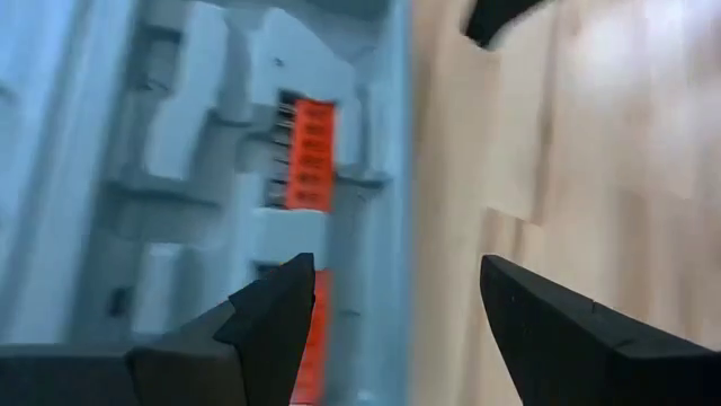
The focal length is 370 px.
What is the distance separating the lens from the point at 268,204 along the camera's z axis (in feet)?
0.51

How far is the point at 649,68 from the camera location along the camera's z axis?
28.1cm

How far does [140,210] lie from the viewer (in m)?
0.14

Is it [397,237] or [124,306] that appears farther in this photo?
[397,237]

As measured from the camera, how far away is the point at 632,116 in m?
0.26

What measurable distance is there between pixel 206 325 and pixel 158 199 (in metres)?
0.10

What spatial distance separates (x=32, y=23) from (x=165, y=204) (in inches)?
3.29

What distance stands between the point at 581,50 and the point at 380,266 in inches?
8.73

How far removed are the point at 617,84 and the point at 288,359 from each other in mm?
299

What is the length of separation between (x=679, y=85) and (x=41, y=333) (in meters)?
0.42

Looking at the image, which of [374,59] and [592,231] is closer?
[374,59]

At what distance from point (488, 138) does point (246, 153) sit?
0.443 feet

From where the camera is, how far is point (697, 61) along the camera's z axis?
307 mm

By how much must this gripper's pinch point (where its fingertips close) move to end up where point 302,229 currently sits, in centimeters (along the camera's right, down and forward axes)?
(-3.6, -0.9, 4.4)

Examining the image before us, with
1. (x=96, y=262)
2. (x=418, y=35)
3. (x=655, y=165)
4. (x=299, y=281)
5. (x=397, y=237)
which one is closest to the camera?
(x=299, y=281)

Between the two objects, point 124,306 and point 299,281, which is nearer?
point 299,281

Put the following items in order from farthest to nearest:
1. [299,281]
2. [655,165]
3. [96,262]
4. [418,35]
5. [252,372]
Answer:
[655,165] → [418,35] → [96,262] → [299,281] → [252,372]

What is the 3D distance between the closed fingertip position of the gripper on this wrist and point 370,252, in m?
0.06

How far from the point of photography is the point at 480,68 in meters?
0.22

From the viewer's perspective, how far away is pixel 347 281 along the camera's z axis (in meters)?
0.16

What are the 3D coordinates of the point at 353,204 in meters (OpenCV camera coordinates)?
(-0.005, -0.001, 0.170)

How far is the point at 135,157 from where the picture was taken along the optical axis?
0.14 meters

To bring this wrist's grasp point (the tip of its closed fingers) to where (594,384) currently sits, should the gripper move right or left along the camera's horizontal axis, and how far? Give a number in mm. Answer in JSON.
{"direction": "right", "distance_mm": 29}

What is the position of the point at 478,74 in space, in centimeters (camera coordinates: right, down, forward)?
(6.9, -7.9, 21.8)

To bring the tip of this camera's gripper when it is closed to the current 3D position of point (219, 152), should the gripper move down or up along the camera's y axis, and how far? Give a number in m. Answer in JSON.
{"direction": "up", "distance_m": 0.042}

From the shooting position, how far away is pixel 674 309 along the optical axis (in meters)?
0.24

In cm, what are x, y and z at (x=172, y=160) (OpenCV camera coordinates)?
(-7.4, -1.8, 14.1)
